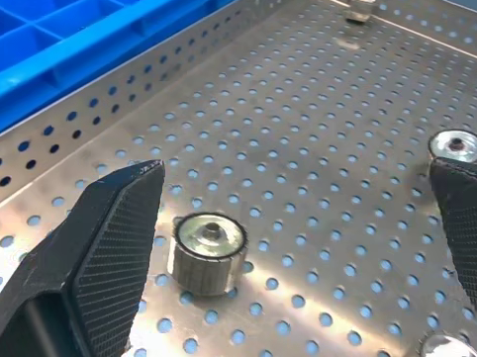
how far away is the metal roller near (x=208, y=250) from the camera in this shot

I'd estimate 199 mm.

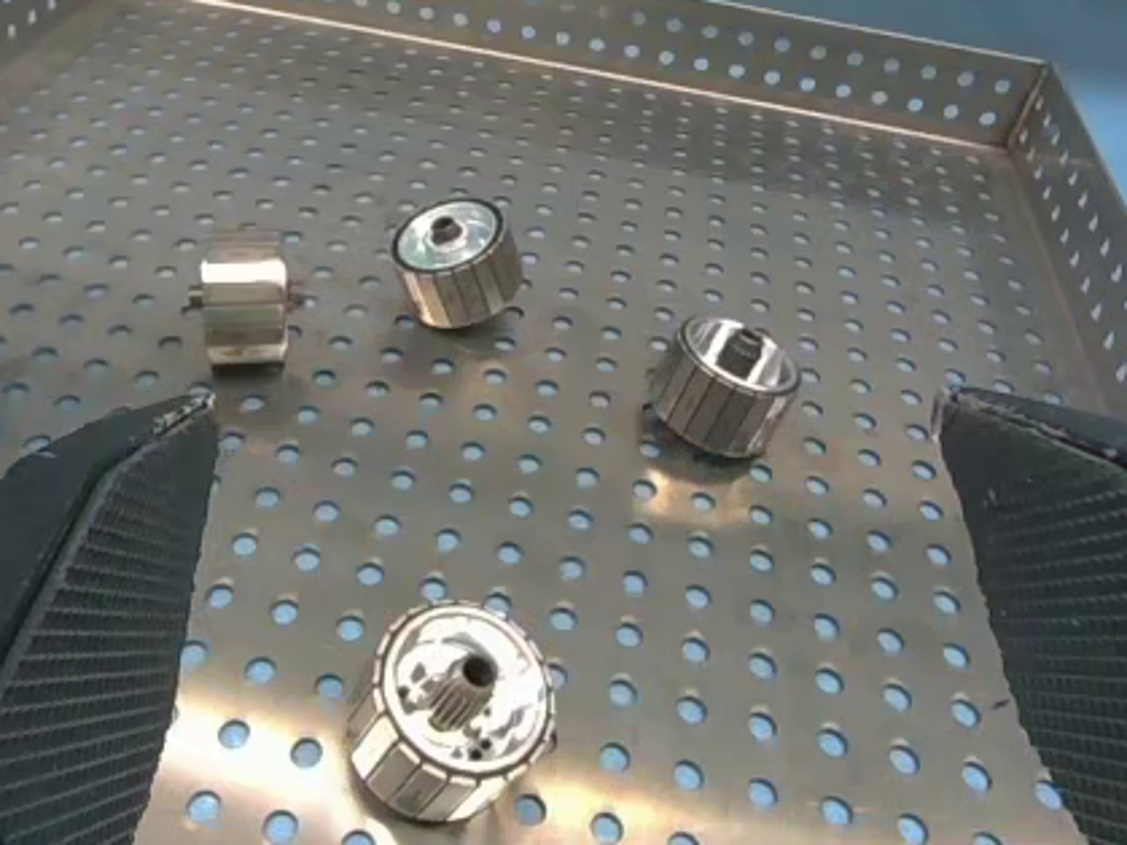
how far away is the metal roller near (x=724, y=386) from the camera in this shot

I'd estimate 266 mm.

